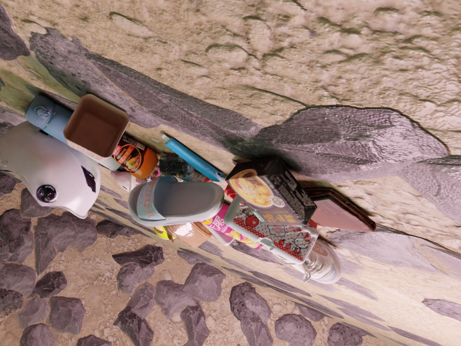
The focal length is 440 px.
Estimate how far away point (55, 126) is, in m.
0.881
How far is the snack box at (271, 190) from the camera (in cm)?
72.0
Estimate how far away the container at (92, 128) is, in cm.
79.8
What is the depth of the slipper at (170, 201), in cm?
90.7
